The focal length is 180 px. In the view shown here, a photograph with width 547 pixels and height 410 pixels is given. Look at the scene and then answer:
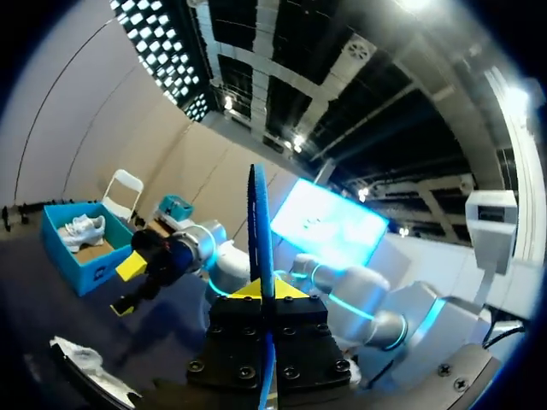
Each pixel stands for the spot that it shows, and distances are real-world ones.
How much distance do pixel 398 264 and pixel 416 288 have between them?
84.71 inches

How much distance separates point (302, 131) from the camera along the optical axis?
19.960 ft

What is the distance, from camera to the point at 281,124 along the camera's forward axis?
21.353 ft

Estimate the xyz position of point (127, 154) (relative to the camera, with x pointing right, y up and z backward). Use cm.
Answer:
(-185.8, 71.5, -171.0)

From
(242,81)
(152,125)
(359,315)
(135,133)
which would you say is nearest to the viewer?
(359,315)

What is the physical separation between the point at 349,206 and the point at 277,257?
105.1 cm

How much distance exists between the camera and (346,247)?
4.794 feet

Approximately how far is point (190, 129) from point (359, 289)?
2898 millimetres

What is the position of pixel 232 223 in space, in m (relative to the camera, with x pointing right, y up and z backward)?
(-0.492, -0.174, -2.220)

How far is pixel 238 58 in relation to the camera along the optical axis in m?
3.961

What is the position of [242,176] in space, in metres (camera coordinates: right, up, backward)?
(-0.377, 0.426, -2.289)

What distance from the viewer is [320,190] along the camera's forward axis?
172.3 centimetres

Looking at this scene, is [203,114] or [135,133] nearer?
[135,133]

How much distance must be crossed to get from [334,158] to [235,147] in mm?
5243

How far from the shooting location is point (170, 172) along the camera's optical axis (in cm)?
232.9

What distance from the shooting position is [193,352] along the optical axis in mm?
428

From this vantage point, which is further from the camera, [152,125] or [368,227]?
[152,125]

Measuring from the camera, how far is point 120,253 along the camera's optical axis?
0.474 meters

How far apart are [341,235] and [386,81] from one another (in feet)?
12.670

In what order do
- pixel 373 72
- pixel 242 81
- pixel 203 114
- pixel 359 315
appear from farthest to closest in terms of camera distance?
pixel 203 114 → pixel 242 81 → pixel 373 72 → pixel 359 315

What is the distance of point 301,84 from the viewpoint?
402.8 cm

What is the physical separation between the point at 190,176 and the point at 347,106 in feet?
14.371

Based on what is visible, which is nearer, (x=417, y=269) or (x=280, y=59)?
(x=417, y=269)
